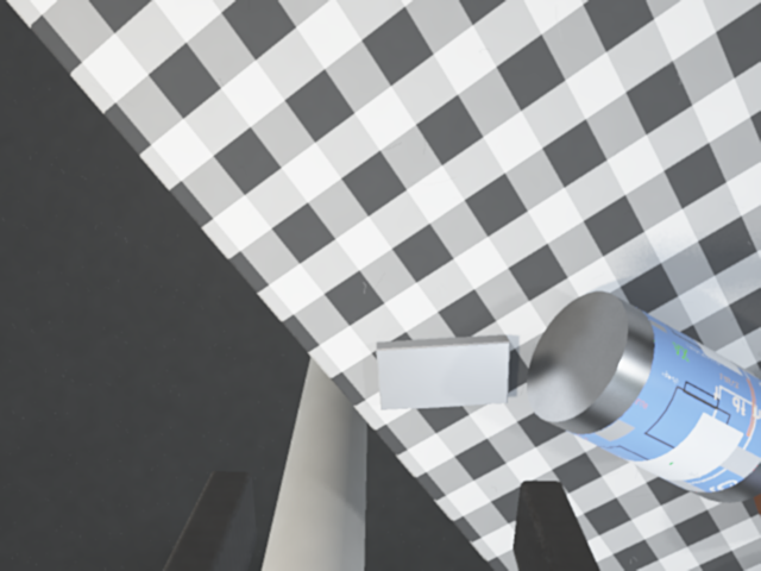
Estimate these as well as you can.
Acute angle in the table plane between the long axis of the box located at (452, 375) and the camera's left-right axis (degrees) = 3
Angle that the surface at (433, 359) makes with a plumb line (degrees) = 90
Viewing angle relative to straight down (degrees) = 22
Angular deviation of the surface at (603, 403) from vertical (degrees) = 84
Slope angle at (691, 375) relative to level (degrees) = 44
